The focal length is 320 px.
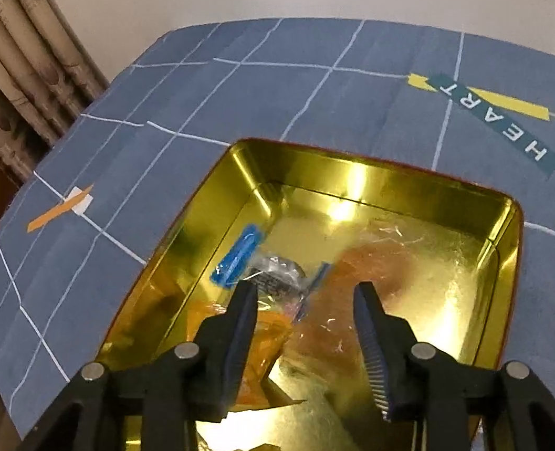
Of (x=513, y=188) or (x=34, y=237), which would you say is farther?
(x=34, y=237)

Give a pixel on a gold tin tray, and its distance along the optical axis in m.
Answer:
(498, 219), 0.139 m

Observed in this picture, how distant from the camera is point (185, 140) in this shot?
11.95 inches

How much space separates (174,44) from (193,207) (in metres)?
0.428

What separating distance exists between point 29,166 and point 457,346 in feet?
3.635

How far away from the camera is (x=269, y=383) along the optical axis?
165 millimetres

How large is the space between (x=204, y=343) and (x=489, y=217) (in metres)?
0.148

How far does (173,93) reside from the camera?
14.46 inches

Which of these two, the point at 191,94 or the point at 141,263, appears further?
the point at 191,94

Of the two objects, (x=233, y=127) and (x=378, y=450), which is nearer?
(x=378, y=450)

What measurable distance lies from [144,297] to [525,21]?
1.400 feet

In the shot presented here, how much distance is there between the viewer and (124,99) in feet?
1.362

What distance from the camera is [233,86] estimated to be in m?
0.330

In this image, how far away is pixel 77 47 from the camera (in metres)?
0.756

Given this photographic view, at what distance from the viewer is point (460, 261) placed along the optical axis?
16.3 cm

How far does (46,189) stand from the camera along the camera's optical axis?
361 mm

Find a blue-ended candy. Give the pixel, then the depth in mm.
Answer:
[238, 254], 195 mm

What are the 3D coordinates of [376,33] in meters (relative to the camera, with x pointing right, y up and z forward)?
(0.112, 0.220, 0.312)

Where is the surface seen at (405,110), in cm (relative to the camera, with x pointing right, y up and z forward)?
(10.5, 9.4, 23.9)
